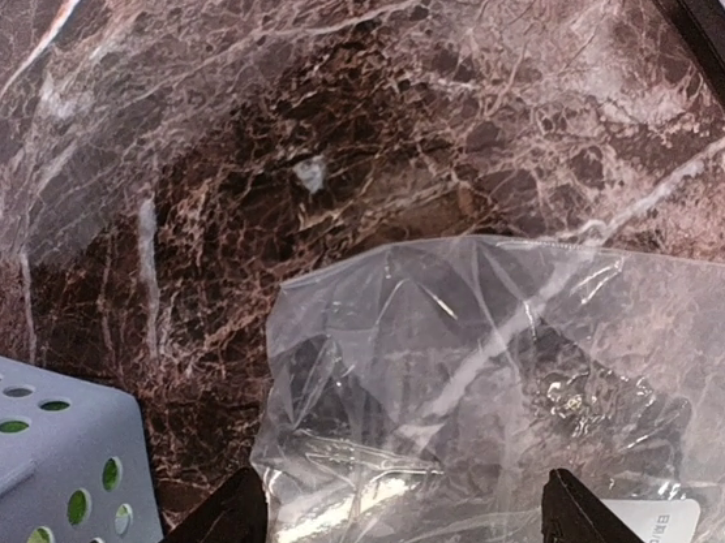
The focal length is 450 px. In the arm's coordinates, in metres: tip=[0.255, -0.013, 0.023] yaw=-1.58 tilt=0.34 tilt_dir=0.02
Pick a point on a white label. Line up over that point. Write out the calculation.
White label: pixel (663, 522)
Spot straight below the gripper: (405, 464)
Gap right in the image: about 0.082 m
Gap up in the image: about -0.031 m
Image right, in the arm's axes = (cos(yaw), sin(yaw)) = (cos(-1.58), sin(-1.58)) = (-0.009, -1.000)
Image up, in the arm's axes = (-sin(yaw), cos(yaw)) = (1.000, -0.009)
Move = gap right * image right + gap up * image up = 0.082 * (-0.009, -1.000) + (-0.031) * (1.000, -0.009) = (-0.032, -0.082) m
Target = tip + move = (0.255, -0.013) + (-0.032, -0.082) = (0.223, -0.095) m
Distance to move = sqrt((-0.032)^2 + (-0.082)^2) = 0.088 m
Lined up before the move (within 0.02 m)? 0.088 >= 0.02, so no
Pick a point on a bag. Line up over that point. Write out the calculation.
Bag: pixel (450, 369)
Spot straight below the gripper: (405, 464)
Gap right in the image: about 0.011 m
Gap up in the image: about 0.026 m
Image right, in the arm's axes = (cos(yaw), sin(yaw)) = (cos(-1.58), sin(-1.58)) = (-0.009, -1.000)
Image up, in the arm's axes = (-sin(yaw), cos(yaw)) = (1.000, -0.009)
Move = gap right * image right + gap up * image up = 0.011 * (-0.009, -1.000) + 0.026 * (1.000, -0.009) = (0.026, -0.011) m
Target = tip + move = (0.255, -0.013) + (0.026, -0.011) = (0.281, -0.024) m
Distance to move = sqrt(0.026^2 + (-0.011)^2) = 0.028 m
Lined up before the move (within 0.02 m)? 0.028 >= 0.02, so no
